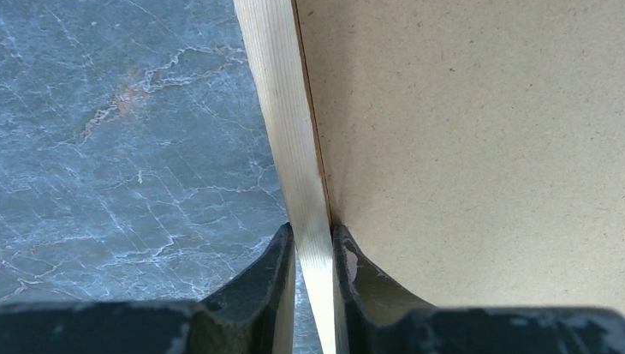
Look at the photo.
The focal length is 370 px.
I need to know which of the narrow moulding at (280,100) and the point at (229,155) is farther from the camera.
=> When the narrow moulding at (280,100) and the point at (229,155) are compared by camera distance, the farther is the point at (229,155).
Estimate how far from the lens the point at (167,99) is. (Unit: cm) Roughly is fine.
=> From where the picture was taken, the point at (167,99) is about 14 cm away.
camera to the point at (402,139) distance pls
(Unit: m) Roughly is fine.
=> The point at (402,139) appears at a camera distance of 0.14 m.
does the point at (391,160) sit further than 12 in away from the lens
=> nope
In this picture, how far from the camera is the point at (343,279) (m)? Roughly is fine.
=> The point at (343,279) has a depth from the camera of 0.09 m.
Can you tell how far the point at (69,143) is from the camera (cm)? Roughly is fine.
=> In this image, the depth of the point at (69,143) is roughly 15 cm.
